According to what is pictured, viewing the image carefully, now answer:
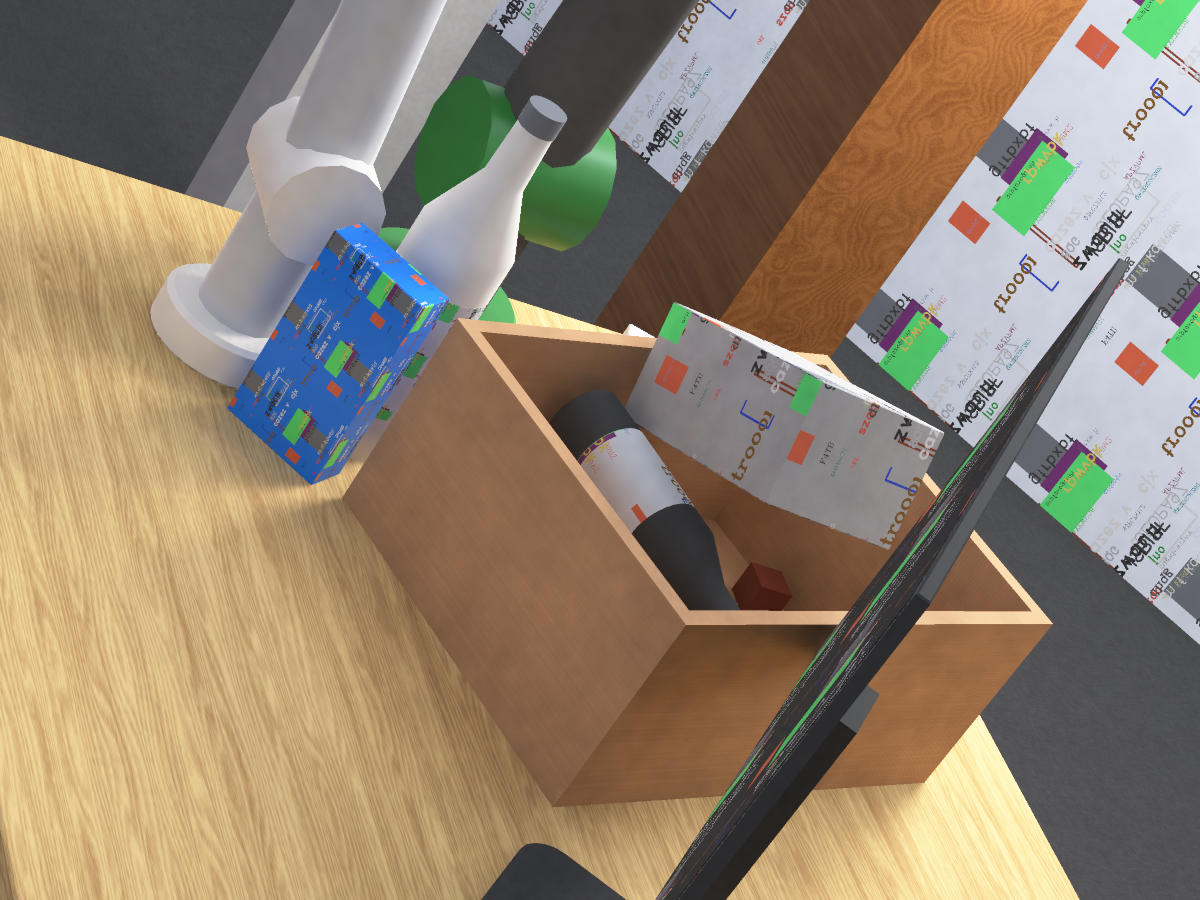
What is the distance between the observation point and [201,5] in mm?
4695

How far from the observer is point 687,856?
1656mm

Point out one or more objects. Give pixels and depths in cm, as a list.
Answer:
- box [337,353]: 206.5 cm

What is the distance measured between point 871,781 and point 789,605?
19.0 centimetres

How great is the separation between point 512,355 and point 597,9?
0.981 feet

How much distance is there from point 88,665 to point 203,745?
8.6 centimetres

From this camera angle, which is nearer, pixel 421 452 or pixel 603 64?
pixel 421 452

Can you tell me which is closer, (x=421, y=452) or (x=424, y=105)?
(x=421, y=452)

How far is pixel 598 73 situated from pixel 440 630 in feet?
1.528

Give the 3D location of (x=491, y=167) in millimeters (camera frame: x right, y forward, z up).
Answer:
(-76, 2068, 198)

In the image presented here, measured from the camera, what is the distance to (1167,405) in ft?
15.705

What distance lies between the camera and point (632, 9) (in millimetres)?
2194

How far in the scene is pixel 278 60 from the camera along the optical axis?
12.412ft

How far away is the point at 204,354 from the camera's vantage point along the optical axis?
6.966ft

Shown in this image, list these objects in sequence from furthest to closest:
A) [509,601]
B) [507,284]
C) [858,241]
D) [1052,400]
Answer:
[1052,400] → [507,284] → [858,241] → [509,601]

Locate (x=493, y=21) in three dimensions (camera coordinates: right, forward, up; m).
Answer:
(-0.191, 5.269, 0.767)

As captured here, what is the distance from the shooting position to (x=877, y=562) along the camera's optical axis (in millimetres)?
2261

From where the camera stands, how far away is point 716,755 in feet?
6.637
